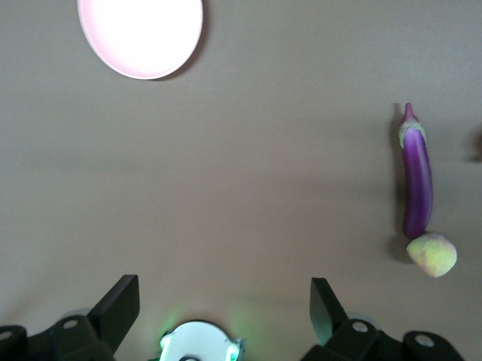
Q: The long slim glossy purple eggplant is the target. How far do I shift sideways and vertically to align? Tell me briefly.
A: That's 30.1 centimeters right and 5.2 centimeters up.
